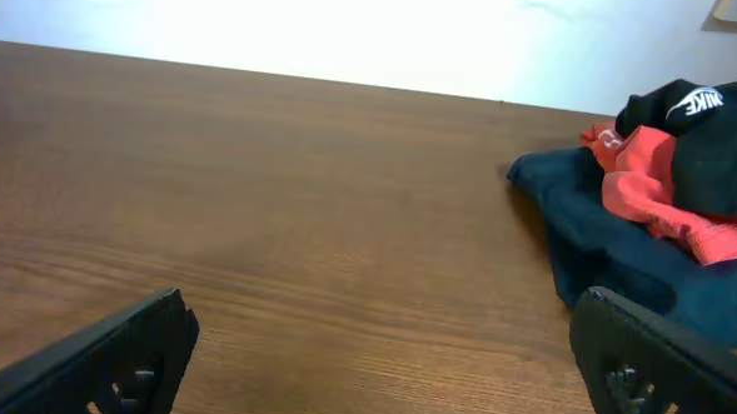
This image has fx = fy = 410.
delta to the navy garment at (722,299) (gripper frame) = 21.6 cm to the right, then 8.9 cm down, then 13.7 cm forward
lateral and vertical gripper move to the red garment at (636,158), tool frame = 20.2 cm to the right, then 2.8 cm down
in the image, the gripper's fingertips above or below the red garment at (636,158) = below
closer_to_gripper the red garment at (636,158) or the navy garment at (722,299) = the navy garment
